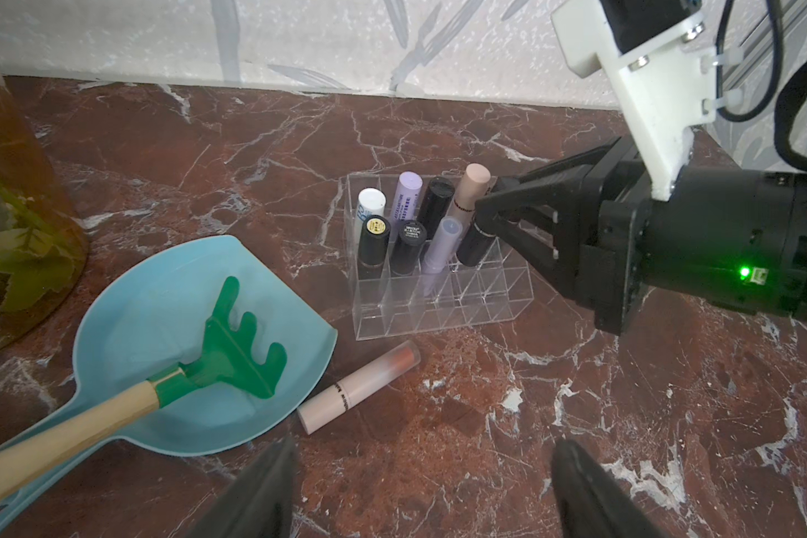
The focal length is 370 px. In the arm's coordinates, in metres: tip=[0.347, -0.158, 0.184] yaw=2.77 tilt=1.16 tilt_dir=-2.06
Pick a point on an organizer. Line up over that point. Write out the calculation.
Organizer: at (458, 309)
Where the gripper would land: (350, 523)
Offset right in the image ≈ 0.074 m
Offset up in the image ≈ 0.140 m
Image right, in the arm's axes = (cos(yaw), sin(yaw)) = (cos(2.77), sin(2.77)) = (-0.932, 0.363)
Image up, in the arm's axes = (-sin(yaw), cos(yaw)) = (-0.363, -0.932)
Move = offset right × image right + offset up × image up = 0.074 × (-0.932, 0.363) + 0.140 × (-0.363, -0.932) = (-0.120, -0.104) m
Target = tip + move = (0.347, -0.158) + (-0.120, -0.104) = (0.227, -0.262) m
Length of the move = √((-0.120)² + (-0.104)²) = 0.159 m
Already lined up (within 0.02 m)? 0.159 ≥ 0.02, so no
